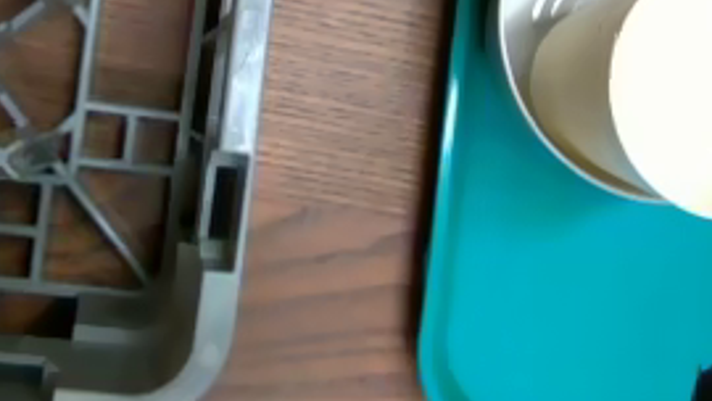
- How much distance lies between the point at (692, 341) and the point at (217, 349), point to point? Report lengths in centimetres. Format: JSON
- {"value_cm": 21.8}
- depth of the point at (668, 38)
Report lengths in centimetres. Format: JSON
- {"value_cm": 24.3}
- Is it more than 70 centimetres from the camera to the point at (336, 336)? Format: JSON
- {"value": false}
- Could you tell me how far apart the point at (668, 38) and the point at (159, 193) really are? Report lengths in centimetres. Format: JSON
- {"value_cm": 16.9}
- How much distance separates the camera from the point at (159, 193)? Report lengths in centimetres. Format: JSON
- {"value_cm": 29.5}
